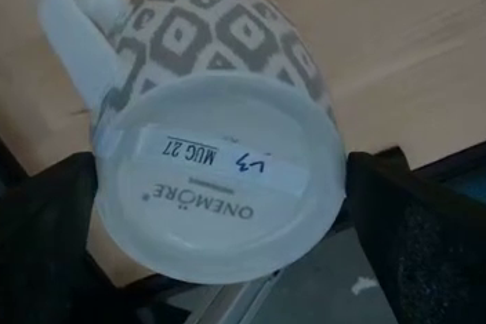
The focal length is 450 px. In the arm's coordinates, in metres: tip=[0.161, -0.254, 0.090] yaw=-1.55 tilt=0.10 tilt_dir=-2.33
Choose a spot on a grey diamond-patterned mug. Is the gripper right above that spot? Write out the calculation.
Grey diamond-patterned mug: pixel (214, 106)
Where the gripper would land: (225, 174)
Offset right in the picture ≈ -0.004 m
Offset up in the picture ≈ 0.019 m
Picture right, in the arm's axes = (cos(yaw), sin(yaw)) = (cos(-1.55), sin(-1.55)) = (0.021, -1.000)
Picture up, in the arm's axes = (-sin(yaw), cos(yaw)) = (1.000, 0.021)
Move = offset right × picture right + offset up × picture up = -0.004 × (0.021, -1.000) + 0.019 × (1.000, 0.021) = (0.019, 0.004) m
Goal = tip + move = (0.161, -0.254) + (0.019, 0.004) = (0.180, -0.250) m
Distance to move = √(0.019² + 0.004²) = 0.019 m
Lined up (within 0.02 m)? 0.019 < 0.02, so yes
